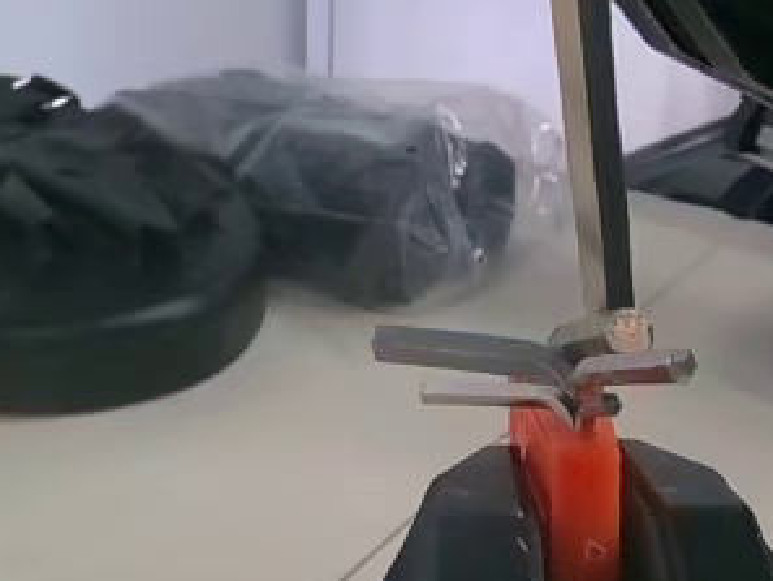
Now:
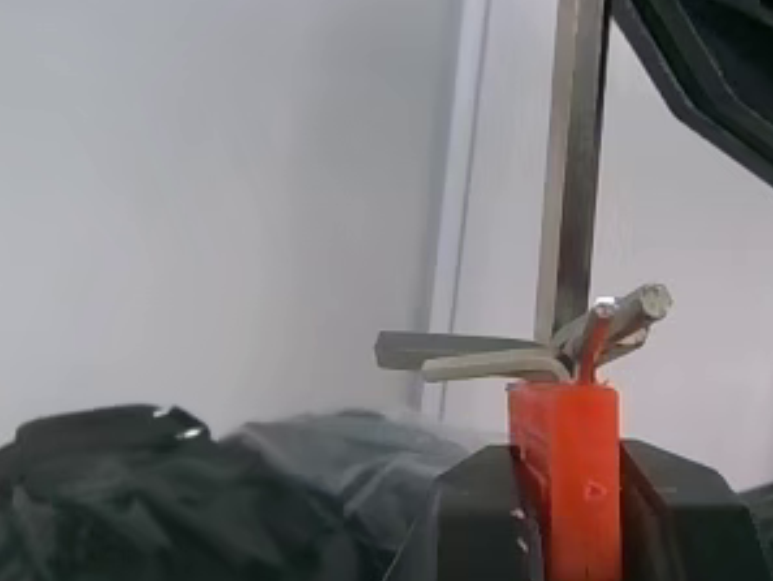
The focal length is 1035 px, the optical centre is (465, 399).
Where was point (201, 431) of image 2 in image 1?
[70, 100]
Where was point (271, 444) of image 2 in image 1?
[149, 111]
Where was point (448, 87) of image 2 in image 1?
out of view
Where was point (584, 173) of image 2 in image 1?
moved
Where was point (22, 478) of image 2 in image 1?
out of view
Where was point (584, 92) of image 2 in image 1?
moved
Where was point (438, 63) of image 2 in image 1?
out of view
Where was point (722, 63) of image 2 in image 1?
on the gripper
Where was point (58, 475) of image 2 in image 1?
out of view
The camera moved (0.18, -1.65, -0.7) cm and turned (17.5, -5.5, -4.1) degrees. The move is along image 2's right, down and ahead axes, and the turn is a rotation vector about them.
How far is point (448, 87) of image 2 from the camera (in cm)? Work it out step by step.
Match in image 1: out of view, so can't triangulate
Depth by eye ≈ 104.1 cm
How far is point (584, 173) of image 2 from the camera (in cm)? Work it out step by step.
Match in image 1: it moved, so can't triangulate
Depth by eye ≈ 9.5 cm
